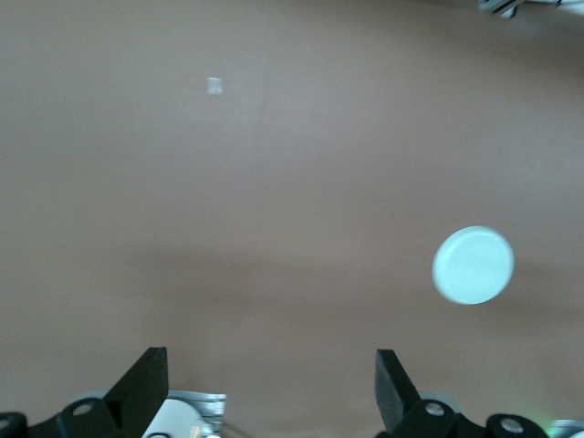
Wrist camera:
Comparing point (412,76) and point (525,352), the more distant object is point (525,352).
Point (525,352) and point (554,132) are 0.515 meters apart.
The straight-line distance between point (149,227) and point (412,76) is 0.603 meters.
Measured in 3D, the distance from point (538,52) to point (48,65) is 0.944 meters.
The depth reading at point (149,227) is 0.699 meters.
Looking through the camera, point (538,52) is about 0.714 meters away.
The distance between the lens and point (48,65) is 0.629 meters.
